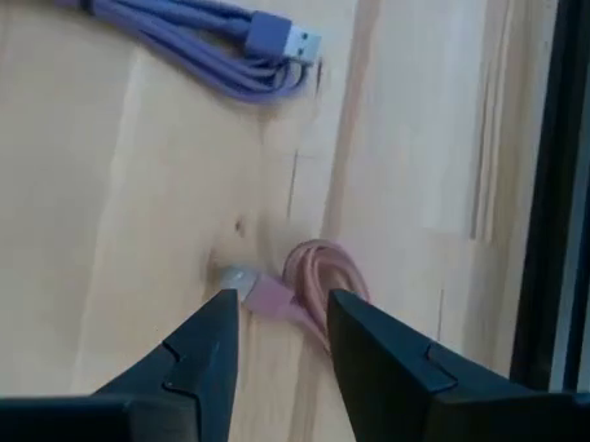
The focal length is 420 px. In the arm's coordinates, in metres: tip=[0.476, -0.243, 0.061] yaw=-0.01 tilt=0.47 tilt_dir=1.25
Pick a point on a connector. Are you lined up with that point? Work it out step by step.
Connector: at (280, 40)
Spot straight below the gripper: (254, 295)
Error right in the picture ≈ 0.007 m
Error up in the picture ≈ 0.094 m
Picture right, in the arm's axes = (cos(yaw), sin(yaw)) = (cos(-0.01), sin(-0.01)) = (1.000, -0.010)
Picture up, in the arm's axes = (-sin(yaw), cos(yaw)) = (0.010, 1.000)
Move = error right × picture right + error up × picture up = 0.007 × (1.000, -0.010) + 0.094 × (0.010, 1.000) = (0.008, 0.094) m
Target = tip + move = (0.476, -0.243) + (0.008, 0.094) = (0.484, -0.149) m
Distance to move = √(0.008² + 0.094²) = 0.094 m
Lined up (within 0.02 m)? 0.094 ≥ 0.02, so no
